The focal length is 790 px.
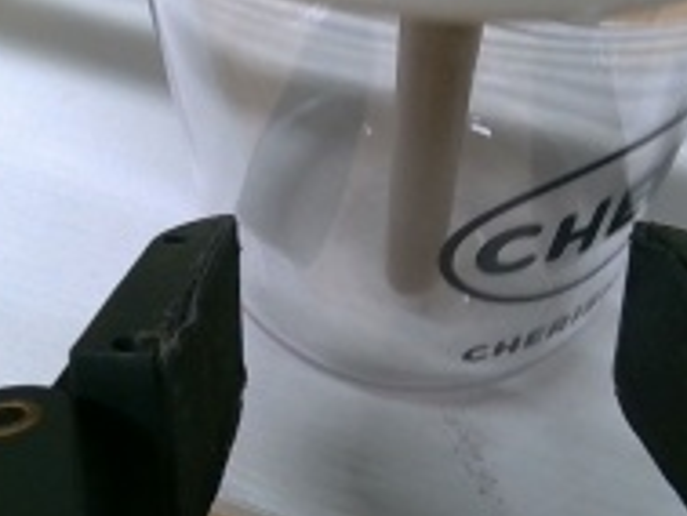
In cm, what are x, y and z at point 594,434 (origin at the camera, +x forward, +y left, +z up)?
(12.9, -4.1, -2.9)

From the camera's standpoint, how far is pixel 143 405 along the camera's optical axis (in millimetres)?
74

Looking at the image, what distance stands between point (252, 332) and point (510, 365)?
4.5cm

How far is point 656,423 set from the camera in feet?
0.310

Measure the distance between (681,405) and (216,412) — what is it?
5.3cm

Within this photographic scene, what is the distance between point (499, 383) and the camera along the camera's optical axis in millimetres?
134

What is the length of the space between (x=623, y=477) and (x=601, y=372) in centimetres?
1.9

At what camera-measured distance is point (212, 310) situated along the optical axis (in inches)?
3.49

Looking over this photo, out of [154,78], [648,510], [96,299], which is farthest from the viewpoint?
[154,78]

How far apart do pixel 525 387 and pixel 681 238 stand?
4.6 centimetres

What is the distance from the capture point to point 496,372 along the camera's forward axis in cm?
13.1

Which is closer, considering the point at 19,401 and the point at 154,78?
the point at 19,401

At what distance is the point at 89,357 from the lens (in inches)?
2.88

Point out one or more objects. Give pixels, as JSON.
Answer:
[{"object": "clear plastic cup", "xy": [452, 161]}]

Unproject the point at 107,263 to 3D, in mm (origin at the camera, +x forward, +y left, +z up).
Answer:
(151, 45, -1)

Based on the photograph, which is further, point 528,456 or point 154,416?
point 528,456

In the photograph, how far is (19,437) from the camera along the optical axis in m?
0.066

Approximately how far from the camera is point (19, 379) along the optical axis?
0.451 feet
